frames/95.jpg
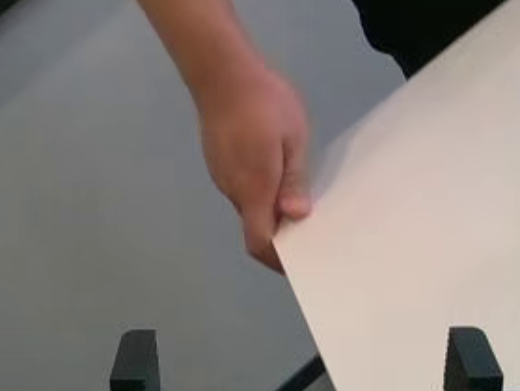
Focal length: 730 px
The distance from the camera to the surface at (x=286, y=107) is 48cm.
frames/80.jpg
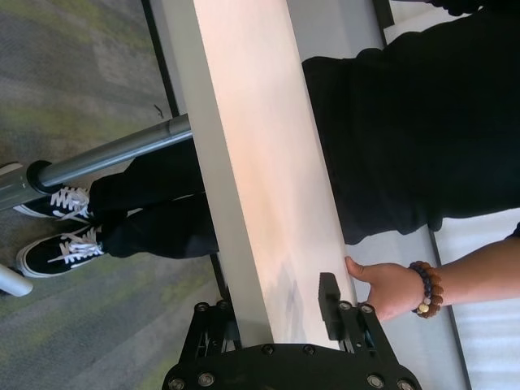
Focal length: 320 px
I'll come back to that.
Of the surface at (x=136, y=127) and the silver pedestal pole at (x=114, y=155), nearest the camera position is the silver pedestal pole at (x=114, y=155).
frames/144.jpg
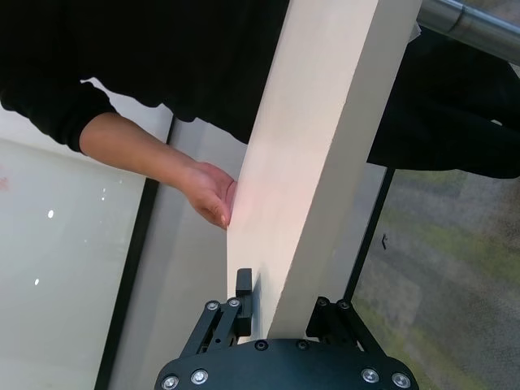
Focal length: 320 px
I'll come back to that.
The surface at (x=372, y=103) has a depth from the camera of 11cm.
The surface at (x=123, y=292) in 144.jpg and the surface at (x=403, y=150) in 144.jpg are 120cm apart.
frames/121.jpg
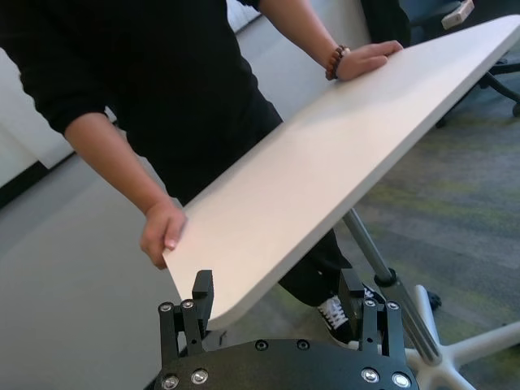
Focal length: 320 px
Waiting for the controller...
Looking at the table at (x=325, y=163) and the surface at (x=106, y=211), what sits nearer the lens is the table at (x=325, y=163).
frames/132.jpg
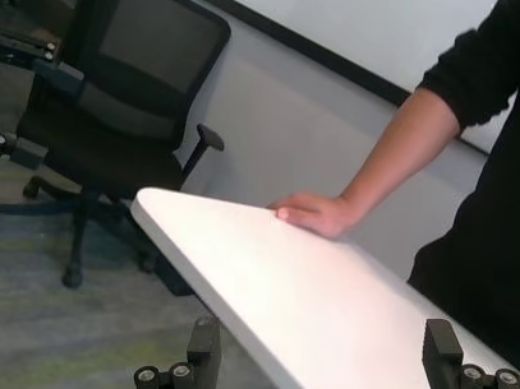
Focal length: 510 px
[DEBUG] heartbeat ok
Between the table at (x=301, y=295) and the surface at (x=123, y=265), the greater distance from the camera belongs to the surface at (x=123, y=265).
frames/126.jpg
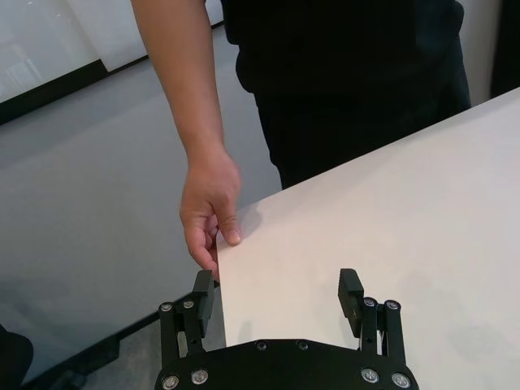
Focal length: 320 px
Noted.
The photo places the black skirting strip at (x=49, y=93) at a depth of 100cm.
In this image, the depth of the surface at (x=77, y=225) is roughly 120cm.
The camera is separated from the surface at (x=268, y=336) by 24cm.
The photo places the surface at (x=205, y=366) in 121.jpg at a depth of 11cm.
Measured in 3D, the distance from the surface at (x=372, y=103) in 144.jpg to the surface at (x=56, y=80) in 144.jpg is 57cm.
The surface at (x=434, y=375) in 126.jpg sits 17cm from the camera.
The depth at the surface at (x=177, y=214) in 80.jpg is 77cm.
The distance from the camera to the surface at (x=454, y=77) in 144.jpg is 66cm.
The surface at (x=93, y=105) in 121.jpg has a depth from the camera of 60cm.
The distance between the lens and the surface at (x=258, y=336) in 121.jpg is 135cm.
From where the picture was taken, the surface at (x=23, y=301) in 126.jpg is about 125cm away.
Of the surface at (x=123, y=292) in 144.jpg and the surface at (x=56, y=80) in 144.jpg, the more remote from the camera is the surface at (x=123, y=292) in 144.jpg.
